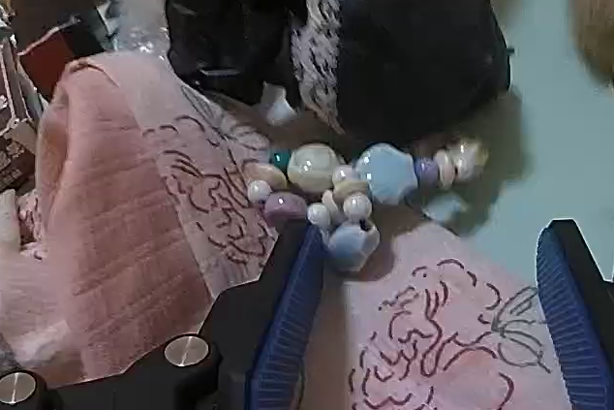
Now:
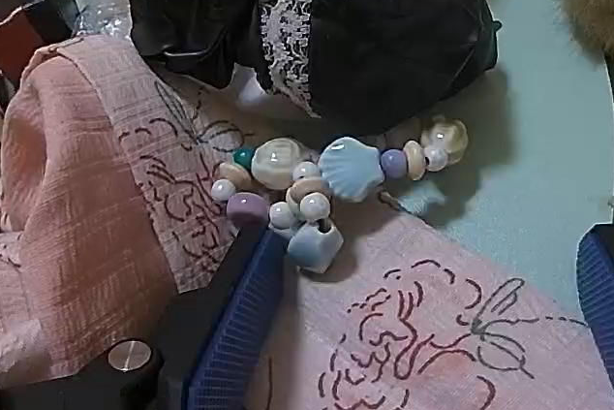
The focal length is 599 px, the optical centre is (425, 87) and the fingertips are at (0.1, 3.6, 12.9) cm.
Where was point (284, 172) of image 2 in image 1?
[322, 175]
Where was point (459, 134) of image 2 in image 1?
[482, 147]
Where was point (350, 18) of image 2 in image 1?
[375, 41]
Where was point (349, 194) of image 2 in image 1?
[385, 197]
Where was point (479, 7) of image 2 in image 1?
[494, 33]
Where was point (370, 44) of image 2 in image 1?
[394, 64]
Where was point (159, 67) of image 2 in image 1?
[193, 83]
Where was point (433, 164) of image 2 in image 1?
[461, 173]
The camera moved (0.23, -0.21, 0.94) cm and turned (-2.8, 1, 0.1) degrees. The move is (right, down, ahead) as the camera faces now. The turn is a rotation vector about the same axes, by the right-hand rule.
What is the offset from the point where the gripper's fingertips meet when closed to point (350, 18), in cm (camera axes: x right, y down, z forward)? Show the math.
Match in image 1: (375, 41)
Lens distortion: too large to triangulate
Estimated depth ≈ 11.9 cm
Right of the camera = (x - centre x) · depth / focal length = (350 - 425) · 11.9 / 599 = -1.5 cm
Down from the camera = (y - centre y) · depth / focal length = (18 - 87) · 11.9 / 599 = -1.4 cm
Offset = (right, down, depth) - fingertips = (-1.5, -1.4, 11.9) - (0.1, 3.6, 12.9) = (-1.6, -5.0, -1.0) cm
Would the fingertips close on that exact spot? no
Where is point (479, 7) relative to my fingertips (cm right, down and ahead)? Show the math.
Match in image 1: (494, 33)
Lens distortion: small
Corrected for the turn = (494, 33) rotated by (2.8, -1, -0.1) degrees = (484, 3)
Shift in x = 484 - 479 = 5 px, too small to triangulate
Estimated depth ≈ 13.7 cm
Right of the camera = (x - centre x) · depth / focal length = (479 - 425) · 13.7 / 599 = 1.2 cm
Down from the camera = (y - centre y) · depth / focal length = (7 - 87) · 13.7 / 599 = -1.8 cm
Offset = (right, down, depth) - fingertips = (1.2, -1.8, 13.7) - (0.1, 3.6, 12.9) = (1.1, -5.4, 0.8) cm
Would the fingertips close on that exact spot? no
